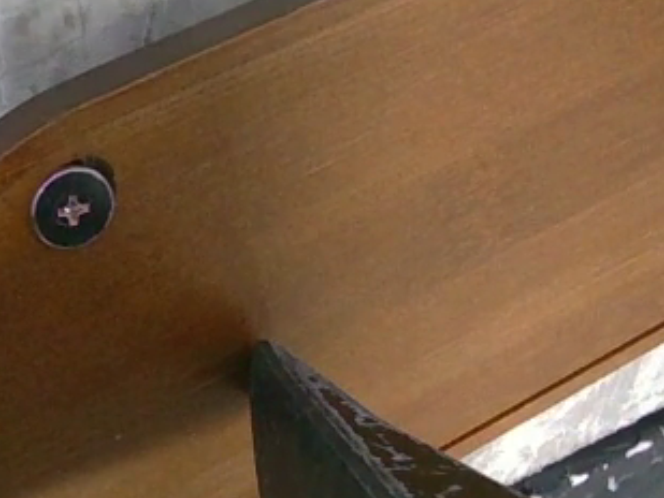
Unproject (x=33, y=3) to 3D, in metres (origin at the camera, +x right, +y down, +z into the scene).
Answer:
(-0.045, -0.037, 0.134)

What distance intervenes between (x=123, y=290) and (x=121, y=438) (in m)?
0.03

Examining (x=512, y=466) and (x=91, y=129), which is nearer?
(x=91, y=129)

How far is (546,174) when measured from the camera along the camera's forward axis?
17.2 cm

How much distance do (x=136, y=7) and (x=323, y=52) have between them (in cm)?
3.3

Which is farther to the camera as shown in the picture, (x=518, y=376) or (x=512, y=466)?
(x=512, y=466)

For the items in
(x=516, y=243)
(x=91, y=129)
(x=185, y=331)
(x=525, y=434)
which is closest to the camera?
(x=91, y=129)

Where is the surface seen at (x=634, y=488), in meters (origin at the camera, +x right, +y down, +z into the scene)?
(0.084, 0.069, 0.294)

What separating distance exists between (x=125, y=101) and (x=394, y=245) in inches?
2.18

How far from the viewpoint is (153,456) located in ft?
0.48

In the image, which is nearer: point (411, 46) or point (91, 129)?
point (91, 129)

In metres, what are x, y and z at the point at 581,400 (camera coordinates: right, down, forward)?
(0.061, 0.039, 0.260)

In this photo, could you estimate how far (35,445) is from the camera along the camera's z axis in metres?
0.13

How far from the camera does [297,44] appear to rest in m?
0.13

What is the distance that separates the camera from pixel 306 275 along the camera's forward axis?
15.0 centimetres

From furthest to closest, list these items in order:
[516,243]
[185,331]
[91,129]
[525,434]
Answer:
[525,434]
[516,243]
[185,331]
[91,129]

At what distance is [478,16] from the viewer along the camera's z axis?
0.484 ft

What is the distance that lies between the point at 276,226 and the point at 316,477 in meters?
0.04

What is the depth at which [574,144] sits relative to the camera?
0.566 ft

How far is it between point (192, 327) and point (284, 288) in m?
0.02

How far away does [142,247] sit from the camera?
13.0 cm

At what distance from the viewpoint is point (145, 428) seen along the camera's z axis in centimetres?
14.5
